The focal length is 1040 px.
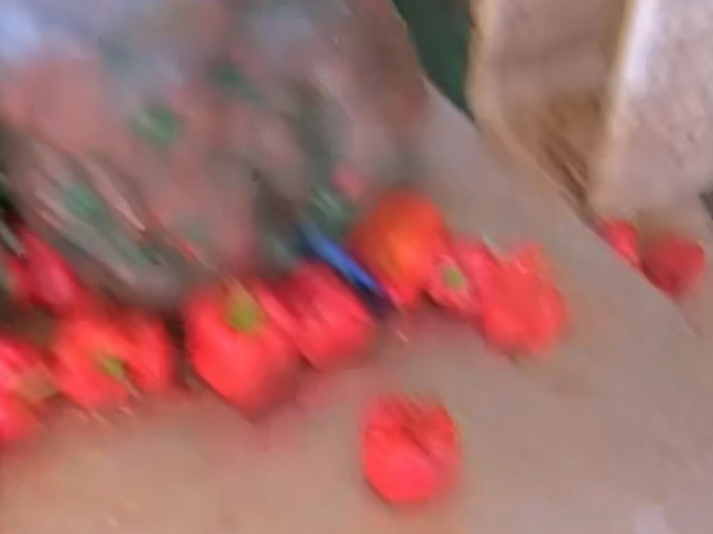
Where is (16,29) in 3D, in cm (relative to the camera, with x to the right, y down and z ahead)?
(-31.5, -22.1, 98.4)

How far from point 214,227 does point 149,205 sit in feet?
0.19

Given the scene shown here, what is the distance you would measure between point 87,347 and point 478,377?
34.8 centimetres

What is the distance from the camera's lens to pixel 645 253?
1.54 m

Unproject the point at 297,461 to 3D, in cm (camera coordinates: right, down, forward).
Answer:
(-4.9, 16.4, 89.1)

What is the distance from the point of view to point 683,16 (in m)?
1.31

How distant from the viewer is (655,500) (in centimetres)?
88.2

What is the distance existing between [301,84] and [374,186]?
130 mm

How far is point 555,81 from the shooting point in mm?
1764

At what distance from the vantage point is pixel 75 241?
0.94 meters

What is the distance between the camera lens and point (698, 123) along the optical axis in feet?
4.97

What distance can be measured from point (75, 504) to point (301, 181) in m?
0.32

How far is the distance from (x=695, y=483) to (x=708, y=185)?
85.1 cm

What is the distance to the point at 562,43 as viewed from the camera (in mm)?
1709

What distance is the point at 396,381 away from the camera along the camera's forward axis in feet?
3.13

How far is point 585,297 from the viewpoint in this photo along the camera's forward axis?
0.98 meters

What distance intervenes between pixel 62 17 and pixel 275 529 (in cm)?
49.0

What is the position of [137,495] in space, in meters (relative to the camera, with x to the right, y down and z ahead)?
(-0.177, 0.185, 0.872)
